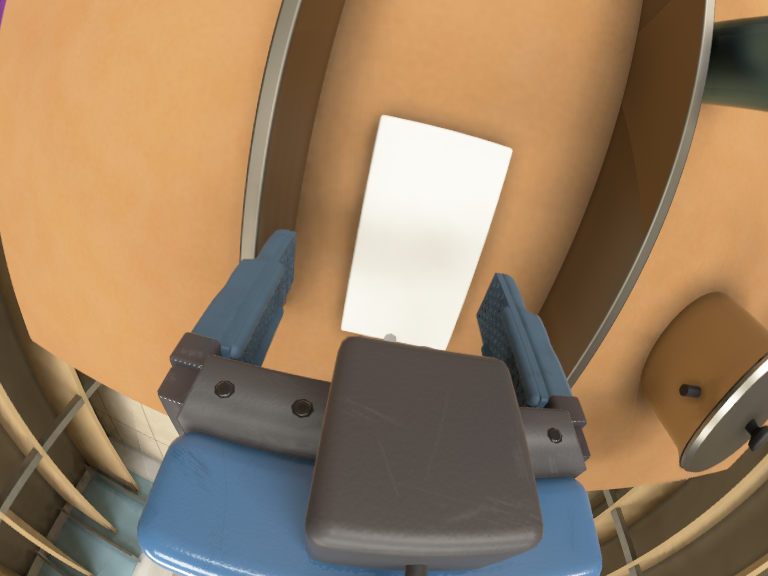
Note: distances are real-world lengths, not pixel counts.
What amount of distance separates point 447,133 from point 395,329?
5.36 inches

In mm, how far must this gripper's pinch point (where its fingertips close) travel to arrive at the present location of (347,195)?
79

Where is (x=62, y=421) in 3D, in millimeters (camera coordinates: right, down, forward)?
(-1664, 691, 1046)

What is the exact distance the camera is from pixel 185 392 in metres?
0.071

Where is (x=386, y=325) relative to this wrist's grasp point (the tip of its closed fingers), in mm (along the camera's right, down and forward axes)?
(-2, 32, 77)

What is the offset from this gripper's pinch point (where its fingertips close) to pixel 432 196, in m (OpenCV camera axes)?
(0.025, -0.048, 0.033)

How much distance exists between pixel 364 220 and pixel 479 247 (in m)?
0.074

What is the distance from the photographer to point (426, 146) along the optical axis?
0.582 feet

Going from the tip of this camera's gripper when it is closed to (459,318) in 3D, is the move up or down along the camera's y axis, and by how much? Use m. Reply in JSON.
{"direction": "down", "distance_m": 0.029}

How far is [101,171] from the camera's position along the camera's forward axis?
20.3 centimetres

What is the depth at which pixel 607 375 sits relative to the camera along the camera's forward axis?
267 millimetres

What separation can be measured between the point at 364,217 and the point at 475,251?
73 mm

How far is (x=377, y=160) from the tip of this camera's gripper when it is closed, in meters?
0.073

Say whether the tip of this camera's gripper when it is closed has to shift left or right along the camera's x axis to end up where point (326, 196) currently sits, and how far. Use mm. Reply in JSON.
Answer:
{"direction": "left", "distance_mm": 42}

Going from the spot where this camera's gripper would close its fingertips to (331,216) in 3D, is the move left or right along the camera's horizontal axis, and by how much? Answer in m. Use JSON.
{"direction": "left", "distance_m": 0.039}

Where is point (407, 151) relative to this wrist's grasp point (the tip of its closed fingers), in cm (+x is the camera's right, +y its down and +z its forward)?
(0.9, -7.2, 2.2)

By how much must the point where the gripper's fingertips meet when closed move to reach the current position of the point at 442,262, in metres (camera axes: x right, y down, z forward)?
(0.033, -0.010, 0.052)

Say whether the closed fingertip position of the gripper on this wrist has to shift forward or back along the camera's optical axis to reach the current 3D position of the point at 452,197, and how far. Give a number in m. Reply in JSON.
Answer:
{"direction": "forward", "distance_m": 0.032}

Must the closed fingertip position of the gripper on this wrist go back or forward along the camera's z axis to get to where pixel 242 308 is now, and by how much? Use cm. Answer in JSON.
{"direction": "back", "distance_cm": 5.8}

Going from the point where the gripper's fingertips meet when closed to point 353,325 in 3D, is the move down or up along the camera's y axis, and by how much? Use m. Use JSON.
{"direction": "down", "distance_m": 0.033}
